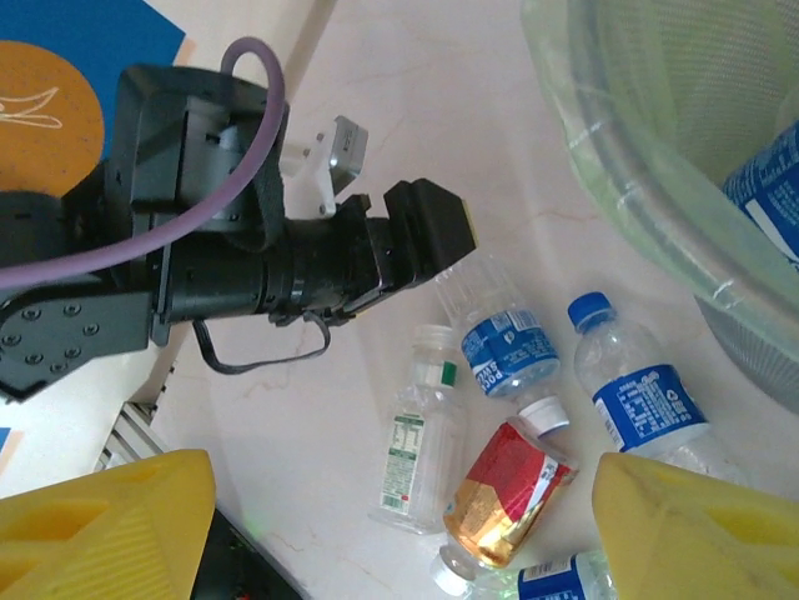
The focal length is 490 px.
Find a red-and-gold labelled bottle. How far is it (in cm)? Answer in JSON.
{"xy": [517, 475], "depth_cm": 32.8}
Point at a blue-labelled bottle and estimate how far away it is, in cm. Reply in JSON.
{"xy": [506, 346], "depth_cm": 35.1}
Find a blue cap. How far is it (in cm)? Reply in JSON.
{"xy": [592, 303], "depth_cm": 35.3}
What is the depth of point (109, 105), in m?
0.568
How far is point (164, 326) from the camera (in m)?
0.244
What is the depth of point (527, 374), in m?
0.350
